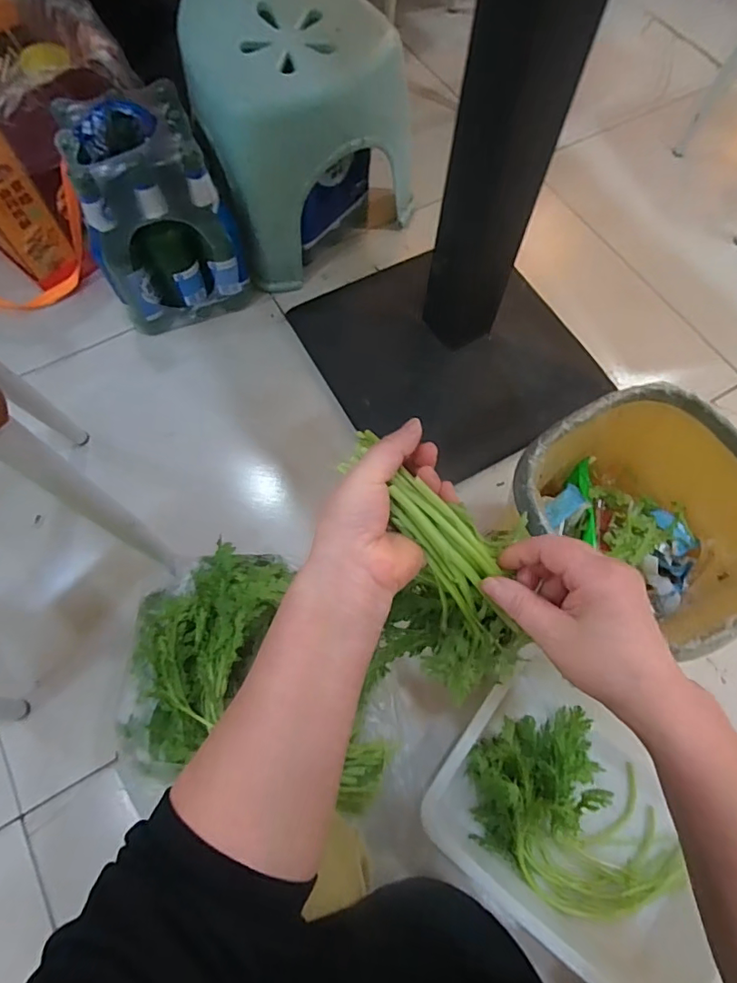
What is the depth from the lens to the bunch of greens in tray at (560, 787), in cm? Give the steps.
Edges: (504, 718), (661, 897)
Physical size parallel to the image plane: about 26.8 cm
Apparent size = sqrt((661 - 504)^2 + (897 - 718)^2) = 238 px
Focal length: about 510 px
Depth = focal length * physical size / apparent size = 510 * 26.8 / 238 = 57.4 cm
